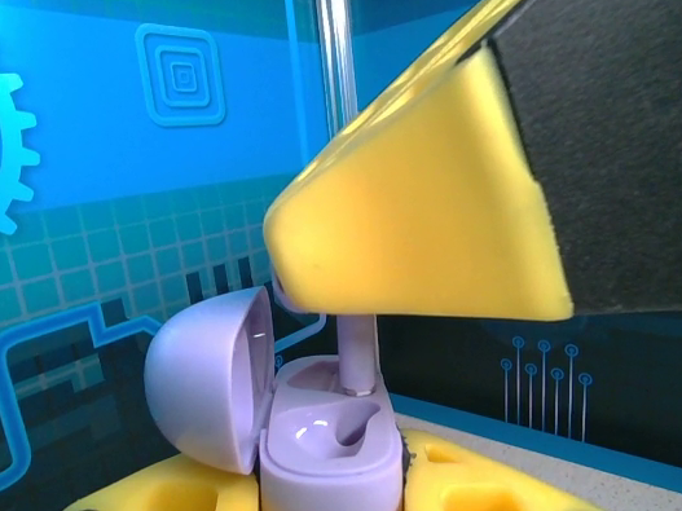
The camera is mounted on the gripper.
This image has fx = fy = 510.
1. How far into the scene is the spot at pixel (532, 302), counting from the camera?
In camera coordinates, the spot at pixel (532, 302) has a depth of 6.2 centimetres.
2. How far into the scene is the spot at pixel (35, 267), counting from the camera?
In camera coordinates, the spot at pixel (35, 267) has a depth of 49.3 centimetres.
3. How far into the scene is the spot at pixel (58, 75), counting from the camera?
In camera coordinates, the spot at pixel (58, 75) has a depth of 50.5 centimetres.
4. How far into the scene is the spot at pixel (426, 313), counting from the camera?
In camera coordinates, the spot at pixel (426, 313) has a depth of 6.7 centimetres.
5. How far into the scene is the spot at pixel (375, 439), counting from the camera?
In camera coordinates, the spot at pixel (375, 439) has a depth of 6.7 centimetres.
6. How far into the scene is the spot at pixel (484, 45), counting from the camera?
In camera coordinates, the spot at pixel (484, 45) has a depth of 5.7 centimetres.
